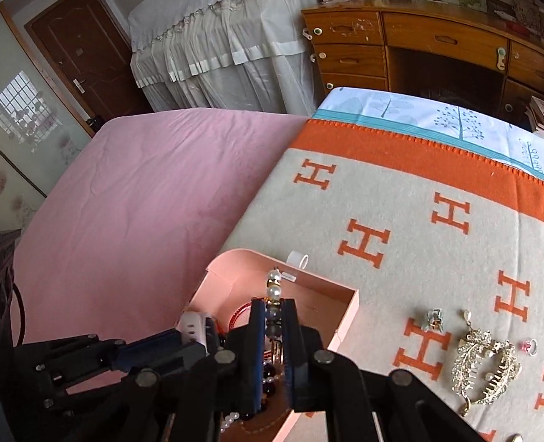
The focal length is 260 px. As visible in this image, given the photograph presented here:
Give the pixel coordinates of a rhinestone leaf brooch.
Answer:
(484, 362)

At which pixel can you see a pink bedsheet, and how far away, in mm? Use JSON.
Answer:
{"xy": [154, 186], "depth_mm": 669}

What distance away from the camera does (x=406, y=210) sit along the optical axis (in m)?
0.25

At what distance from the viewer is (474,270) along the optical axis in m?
0.19

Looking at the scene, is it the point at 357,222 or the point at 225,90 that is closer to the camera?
the point at 357,222

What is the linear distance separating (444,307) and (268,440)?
19.6cm

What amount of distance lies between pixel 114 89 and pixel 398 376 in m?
3.28

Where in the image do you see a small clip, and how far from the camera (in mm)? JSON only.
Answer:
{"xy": [434, 320], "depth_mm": 168}

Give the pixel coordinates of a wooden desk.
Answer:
(438, 44)

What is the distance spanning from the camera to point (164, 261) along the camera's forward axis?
1.621 ft

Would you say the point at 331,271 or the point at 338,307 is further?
the point at 331,271

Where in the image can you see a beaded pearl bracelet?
[274,291]

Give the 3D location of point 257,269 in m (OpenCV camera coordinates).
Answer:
(-0.014, 0.047, 0.245)

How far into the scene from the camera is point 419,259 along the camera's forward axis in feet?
0.70

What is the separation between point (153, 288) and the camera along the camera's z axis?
464 mm

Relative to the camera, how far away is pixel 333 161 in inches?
12.62

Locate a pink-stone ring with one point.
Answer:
(532,347)

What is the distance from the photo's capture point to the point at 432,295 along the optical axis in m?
0.19

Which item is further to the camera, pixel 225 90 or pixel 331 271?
pixel 225 90

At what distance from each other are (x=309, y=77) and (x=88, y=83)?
2500 millimetres

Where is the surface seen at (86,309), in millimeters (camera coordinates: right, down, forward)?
(-479, 219, 501)

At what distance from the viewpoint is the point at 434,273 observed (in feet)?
0.66

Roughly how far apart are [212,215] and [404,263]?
39.8 cm
